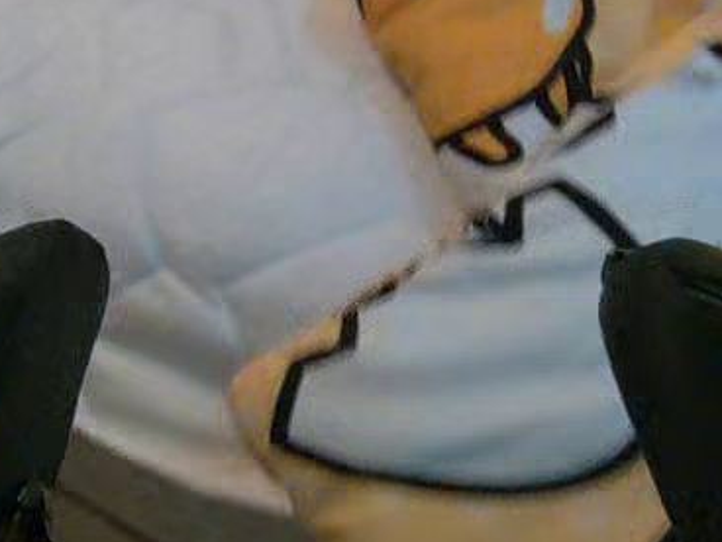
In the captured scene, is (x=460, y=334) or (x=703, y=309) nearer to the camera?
(x=703, y=309)

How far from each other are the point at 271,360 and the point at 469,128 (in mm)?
125

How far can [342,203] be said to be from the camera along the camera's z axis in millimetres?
344

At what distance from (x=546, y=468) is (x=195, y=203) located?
207mm

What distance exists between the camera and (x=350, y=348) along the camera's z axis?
25.5 centimetres

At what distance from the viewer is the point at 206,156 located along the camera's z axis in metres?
0.38

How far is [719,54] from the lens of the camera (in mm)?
266

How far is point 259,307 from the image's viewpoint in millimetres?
344

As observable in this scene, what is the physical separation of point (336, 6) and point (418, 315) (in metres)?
0.25

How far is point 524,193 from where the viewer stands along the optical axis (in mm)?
259

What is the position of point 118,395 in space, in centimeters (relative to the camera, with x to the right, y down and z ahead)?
(-12.1, 6.2, 39.5)

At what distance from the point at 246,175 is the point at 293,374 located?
0.14 meters

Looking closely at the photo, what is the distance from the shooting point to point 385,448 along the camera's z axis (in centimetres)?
24.3

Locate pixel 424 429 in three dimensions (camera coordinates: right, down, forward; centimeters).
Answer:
(1.8, 4.6, 24.1)

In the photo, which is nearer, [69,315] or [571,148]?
[69,315]

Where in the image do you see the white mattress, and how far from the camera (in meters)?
[10,71], 0.456 meters

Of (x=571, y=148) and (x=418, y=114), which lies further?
(x=418, y=114)

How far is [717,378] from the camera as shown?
82 millimetres
